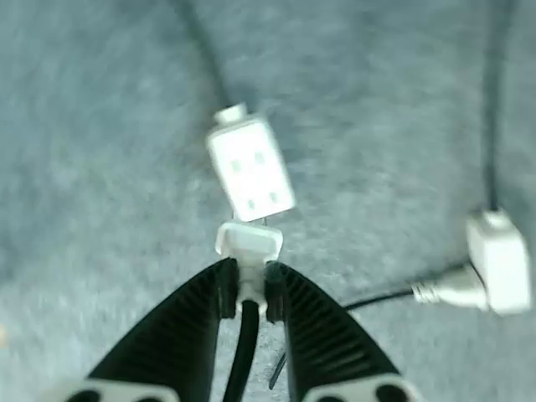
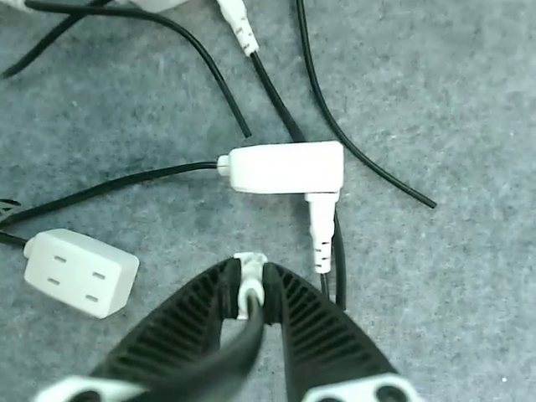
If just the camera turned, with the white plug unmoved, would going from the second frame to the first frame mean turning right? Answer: No
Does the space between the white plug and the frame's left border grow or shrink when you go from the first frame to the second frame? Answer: Shrink
